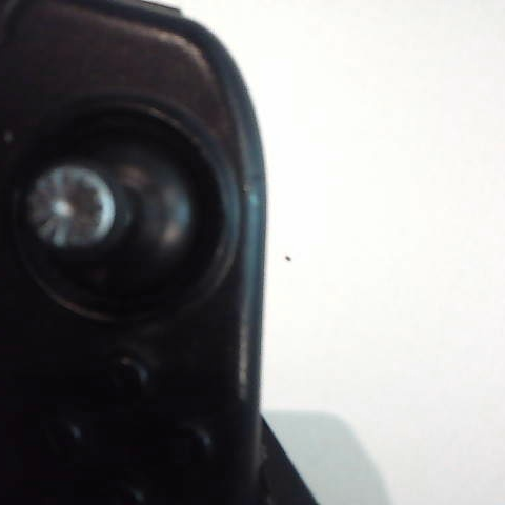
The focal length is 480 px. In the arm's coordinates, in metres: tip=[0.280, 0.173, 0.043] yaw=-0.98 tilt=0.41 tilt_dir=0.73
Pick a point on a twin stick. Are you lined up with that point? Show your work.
Twin stick: pixel (69, 210)
Spot straight below the gripper: (152, 437)
Error right in the picture ≈ -0.008 m
Error up in the picture ≈ 0.047 m
Picture right, in the arm's axes = (cos(yaw), sin(yaw)) = (cos(-0.98), sin(-0.98)) = (0.557, -0.830)
Picture up, in the arm's axes = (-sin(yaw), cos(yaw)) = (0.830, 0.557)
Move = error right × picture right + error up × picture up = -0.008 × (0.557, -0.830) + 0.047 × (0.830, 0.557) = (0.035, 0.033) m
New position = tip + move = (0.280, 0.173) + (0.035, 0.033) = (0.315, 0.206) m
Distance to move = √(0.035² + 0.033²) = 0.048 m
Lined up (within 0.02 m)? 0.048 ≥ 0.02, so no
